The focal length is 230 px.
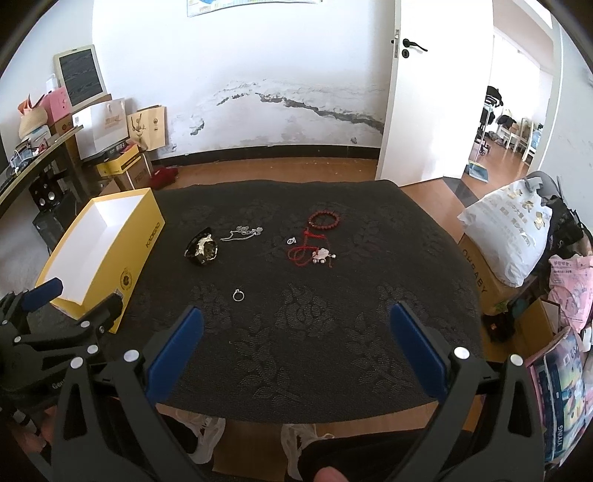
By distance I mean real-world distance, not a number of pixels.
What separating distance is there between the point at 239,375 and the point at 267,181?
19.88 inches

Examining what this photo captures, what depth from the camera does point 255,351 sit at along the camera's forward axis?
12.13 inches

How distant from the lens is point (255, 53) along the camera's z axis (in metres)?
1.123

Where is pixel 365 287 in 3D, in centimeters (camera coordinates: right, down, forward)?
(12.0, 7.8, 38.6)

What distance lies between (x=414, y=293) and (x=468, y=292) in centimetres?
13.7

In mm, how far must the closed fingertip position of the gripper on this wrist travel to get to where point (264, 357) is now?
223

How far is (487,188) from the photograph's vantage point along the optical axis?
1596mm

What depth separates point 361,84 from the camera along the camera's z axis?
1.300 meters

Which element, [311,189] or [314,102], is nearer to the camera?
[311,189]

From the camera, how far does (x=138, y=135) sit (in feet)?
4.297

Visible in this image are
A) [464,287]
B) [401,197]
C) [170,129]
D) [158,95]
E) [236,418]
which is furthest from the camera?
[170,129]

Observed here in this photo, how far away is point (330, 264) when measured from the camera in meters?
0.422

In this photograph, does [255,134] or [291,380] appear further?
[255,134]

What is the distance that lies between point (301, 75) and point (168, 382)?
1.713 meters

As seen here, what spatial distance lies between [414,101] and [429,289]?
1.154m

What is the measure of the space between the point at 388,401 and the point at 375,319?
13.9 centimetres

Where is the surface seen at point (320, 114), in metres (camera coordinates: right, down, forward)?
(0.165, -0.953, 1.486)

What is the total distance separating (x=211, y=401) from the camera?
24.9 centimetres

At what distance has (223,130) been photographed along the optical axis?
1.543m

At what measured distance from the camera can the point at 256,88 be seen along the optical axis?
132.2 cm

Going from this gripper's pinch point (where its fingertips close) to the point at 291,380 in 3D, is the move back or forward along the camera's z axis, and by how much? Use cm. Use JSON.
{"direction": "forward", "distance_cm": 14.9}

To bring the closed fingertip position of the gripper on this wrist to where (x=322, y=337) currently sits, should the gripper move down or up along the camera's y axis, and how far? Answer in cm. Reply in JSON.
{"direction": "down", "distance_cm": 10.8}

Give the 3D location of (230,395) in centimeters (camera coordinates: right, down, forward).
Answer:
(-9.5, 21.5, 25.9)

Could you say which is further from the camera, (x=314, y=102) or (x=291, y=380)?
(x=314, y=102)

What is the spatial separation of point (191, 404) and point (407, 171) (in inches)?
62.72

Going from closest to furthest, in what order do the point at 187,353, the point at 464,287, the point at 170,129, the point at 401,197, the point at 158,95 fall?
the point at 187,353, the point at 464,287, the point at 401,197, the point at 158,95, the point at 170,129

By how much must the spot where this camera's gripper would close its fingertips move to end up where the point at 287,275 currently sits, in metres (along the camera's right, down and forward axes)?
(-0.020, 0.022, 0.276)
